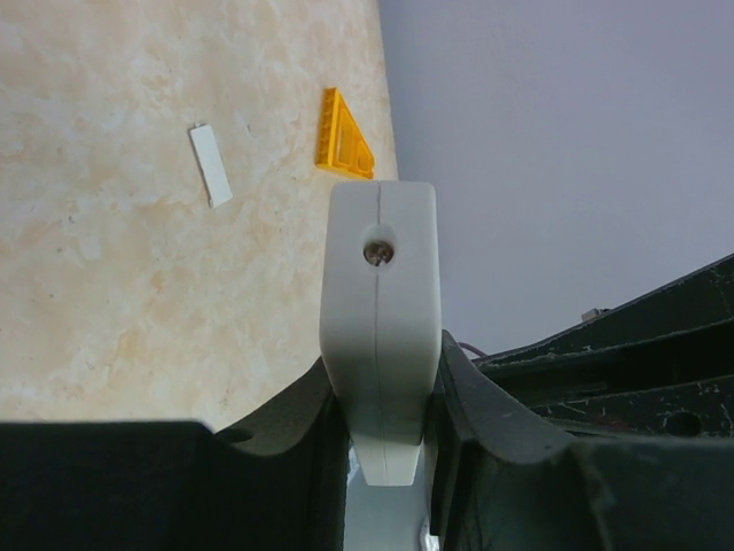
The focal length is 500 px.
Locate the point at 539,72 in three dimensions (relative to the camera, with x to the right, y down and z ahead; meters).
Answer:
(0.259, -0.303, 0.725)

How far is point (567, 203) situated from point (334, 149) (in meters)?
0.410

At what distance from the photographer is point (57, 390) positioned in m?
0.290

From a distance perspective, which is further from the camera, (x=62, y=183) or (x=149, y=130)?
(x=149, y=130)

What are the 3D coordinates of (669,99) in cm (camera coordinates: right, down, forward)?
(42.7, -24.9, 67.2)

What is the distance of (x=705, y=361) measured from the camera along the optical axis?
146 millimetres

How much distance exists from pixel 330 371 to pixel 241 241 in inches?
14.44

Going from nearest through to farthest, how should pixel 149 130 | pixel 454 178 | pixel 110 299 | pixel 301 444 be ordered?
pixel 301 444 → pixel 110 299 → pixel 149 130 → pixel 454 178

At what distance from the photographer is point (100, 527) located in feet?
0.102

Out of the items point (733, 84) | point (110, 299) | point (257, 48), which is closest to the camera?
point (110, 299)

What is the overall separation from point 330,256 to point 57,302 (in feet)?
0.875

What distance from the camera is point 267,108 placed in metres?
0.475

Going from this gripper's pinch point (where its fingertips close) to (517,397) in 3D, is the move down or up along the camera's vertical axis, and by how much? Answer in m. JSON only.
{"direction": "down", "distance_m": 0.022}

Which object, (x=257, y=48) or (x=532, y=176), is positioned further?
(x=532, y=176)

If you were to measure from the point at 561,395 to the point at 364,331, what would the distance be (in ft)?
0.356

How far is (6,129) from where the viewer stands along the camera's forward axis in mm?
264

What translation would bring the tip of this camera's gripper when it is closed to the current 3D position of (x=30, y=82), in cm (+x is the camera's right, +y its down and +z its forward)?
(-19.0, -12.4, 12.6)

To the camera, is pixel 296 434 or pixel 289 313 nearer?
pixel 296 434

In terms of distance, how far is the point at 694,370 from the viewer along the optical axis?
0.148 m

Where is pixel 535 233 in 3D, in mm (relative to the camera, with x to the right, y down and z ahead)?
(281, -70, 811)

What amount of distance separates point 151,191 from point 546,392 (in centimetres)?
29.8

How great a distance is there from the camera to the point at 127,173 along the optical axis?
13.09 inches

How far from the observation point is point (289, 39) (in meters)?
0.509

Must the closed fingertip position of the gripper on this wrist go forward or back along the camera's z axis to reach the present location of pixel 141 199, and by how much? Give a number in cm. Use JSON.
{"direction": "forward", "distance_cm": 19.4}

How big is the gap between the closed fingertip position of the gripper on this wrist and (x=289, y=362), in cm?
38.0

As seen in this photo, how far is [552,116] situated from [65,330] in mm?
694

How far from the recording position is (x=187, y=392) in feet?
1.252
